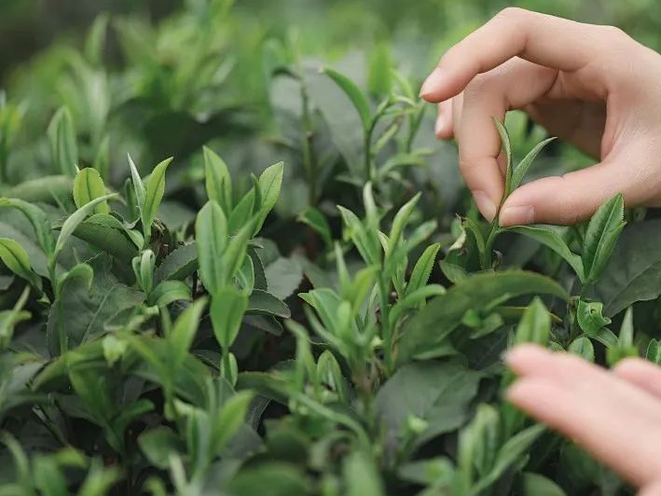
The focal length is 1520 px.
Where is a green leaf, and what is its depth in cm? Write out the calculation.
Position in the image: (465, 301)
Endpoints: (400, 341), (549, 278)
Apparent size = √((549 − 400)² + (341 − 278)²) = 162 px
Actual size ≈ 8.0 cm
Distance from the camera = focal length × actual size ÷ apparent size = 1520 × 8.0 ÷ 162 = 75.1 cm
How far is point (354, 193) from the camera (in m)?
0.943
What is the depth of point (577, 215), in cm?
85.3
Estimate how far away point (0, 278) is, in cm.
83.0
